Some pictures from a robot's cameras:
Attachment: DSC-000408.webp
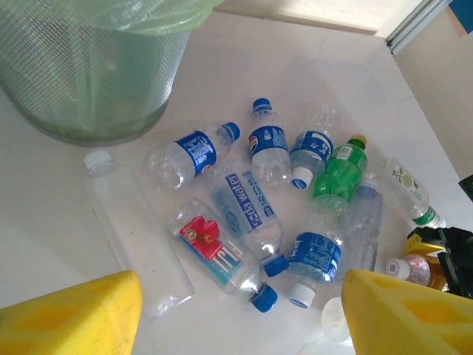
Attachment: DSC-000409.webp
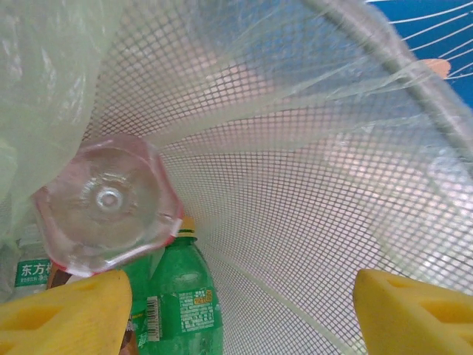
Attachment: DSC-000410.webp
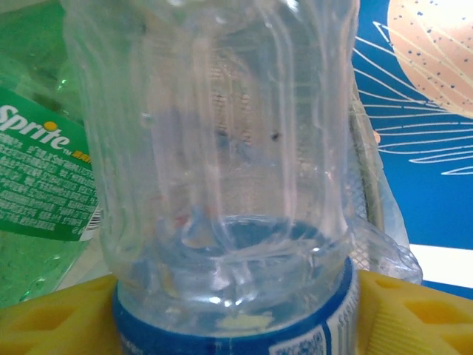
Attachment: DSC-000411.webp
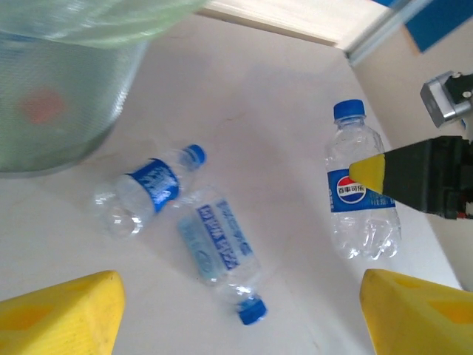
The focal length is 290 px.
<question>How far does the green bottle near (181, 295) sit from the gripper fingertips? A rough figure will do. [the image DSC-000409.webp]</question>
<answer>approx. 144 mm</answer>
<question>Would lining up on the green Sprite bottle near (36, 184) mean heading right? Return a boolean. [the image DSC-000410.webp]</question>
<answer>false</answer>
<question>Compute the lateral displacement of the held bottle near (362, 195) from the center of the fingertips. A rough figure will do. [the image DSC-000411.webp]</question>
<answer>114 mm to the right</answer>
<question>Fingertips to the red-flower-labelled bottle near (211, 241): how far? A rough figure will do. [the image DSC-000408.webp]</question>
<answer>approx. 253 mm</answer>
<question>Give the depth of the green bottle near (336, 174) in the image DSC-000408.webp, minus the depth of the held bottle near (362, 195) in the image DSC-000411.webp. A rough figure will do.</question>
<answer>188 mm</answer>
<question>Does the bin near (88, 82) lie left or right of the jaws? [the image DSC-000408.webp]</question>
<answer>left</answer>
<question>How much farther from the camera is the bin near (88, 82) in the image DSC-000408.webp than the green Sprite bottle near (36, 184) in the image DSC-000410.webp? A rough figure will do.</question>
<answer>209 mm</answer>
